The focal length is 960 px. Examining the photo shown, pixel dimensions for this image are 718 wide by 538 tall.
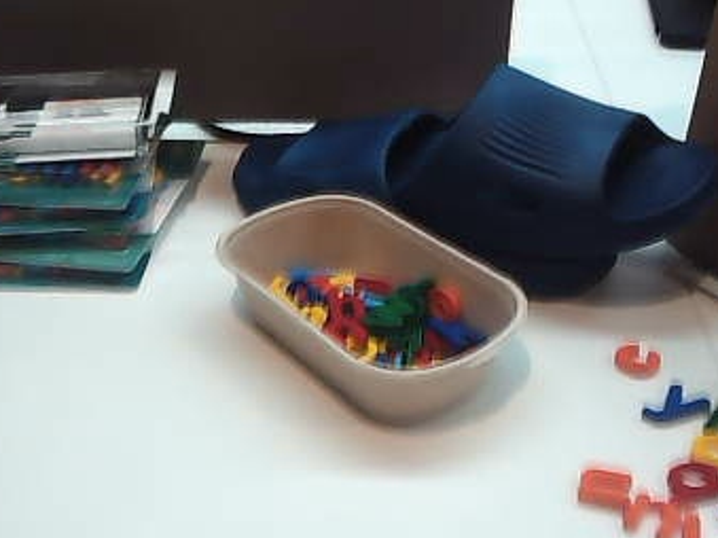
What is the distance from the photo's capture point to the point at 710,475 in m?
0.47

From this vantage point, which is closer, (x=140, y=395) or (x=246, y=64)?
(x=140, y=395)

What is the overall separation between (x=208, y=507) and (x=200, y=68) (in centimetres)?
40.2

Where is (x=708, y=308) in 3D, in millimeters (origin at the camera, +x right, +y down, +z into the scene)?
(206, 24, 589)

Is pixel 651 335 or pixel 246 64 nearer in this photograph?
pixel 651 335

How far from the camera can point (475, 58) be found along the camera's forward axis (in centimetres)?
74.2

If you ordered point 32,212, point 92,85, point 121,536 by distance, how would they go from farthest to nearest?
point 92,85 → point 32,212 → point 121,536

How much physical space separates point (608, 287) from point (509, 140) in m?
0.12

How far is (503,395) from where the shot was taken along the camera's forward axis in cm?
52.3

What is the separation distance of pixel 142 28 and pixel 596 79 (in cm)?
40.9

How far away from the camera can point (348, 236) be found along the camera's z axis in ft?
2.00

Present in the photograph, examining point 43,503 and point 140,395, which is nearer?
point 43,503

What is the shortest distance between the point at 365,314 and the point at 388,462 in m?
0.10

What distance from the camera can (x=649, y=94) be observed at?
2.825 feet

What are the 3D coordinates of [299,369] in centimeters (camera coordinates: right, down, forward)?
(-3.3, 5.7, 54.0)

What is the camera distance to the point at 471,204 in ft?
1.89

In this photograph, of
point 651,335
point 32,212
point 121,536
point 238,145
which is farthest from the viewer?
point 238,145

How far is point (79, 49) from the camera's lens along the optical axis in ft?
2.43

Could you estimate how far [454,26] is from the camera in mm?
727

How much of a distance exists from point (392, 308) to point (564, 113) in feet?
0.50

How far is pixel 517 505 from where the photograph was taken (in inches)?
17.96

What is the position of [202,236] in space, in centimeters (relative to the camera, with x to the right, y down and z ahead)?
(-10.9, -2.3, 66.6)

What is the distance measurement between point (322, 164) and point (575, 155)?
16.6 centimetres
